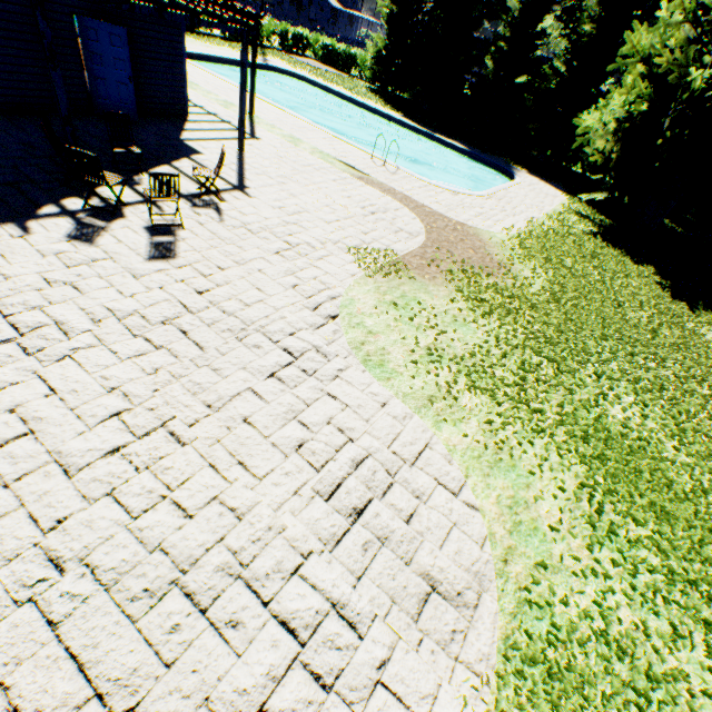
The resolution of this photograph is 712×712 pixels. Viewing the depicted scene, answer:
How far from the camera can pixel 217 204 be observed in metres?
8.59

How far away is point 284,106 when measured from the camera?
27.6 meters

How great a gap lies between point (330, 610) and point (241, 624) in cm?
81

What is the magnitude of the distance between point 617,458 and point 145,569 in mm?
6705

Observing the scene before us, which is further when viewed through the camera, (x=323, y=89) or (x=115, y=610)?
(x=323, y=89)

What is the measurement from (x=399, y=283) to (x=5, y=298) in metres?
6.78

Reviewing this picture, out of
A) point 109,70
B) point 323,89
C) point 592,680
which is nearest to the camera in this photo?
point 592,680

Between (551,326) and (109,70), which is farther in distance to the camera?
(109,70)

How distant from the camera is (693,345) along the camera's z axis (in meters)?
9.84

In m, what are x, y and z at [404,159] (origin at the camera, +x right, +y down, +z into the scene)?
(3.35, -13.60, 24.66)

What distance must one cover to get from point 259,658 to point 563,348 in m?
7.79

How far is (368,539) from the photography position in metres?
3.94

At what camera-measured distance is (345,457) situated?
15.0ft

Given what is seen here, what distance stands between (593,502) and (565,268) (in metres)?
8.88

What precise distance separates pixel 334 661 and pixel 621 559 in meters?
3.90

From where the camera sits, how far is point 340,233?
9.23m

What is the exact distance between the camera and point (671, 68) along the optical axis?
1387cm

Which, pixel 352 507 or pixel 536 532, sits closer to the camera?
pixel 352 507

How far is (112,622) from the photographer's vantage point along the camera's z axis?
115 inches

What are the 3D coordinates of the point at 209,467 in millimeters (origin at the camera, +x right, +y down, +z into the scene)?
(-1658, 1267, 4035)

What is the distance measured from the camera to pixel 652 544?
4.85 m

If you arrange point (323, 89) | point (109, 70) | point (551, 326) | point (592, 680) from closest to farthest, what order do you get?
point (592, 680), point (551, 326), point (109, 70), point (323, 89)

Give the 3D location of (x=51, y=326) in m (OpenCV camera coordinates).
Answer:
(-4.14, -0.40, 4.84)
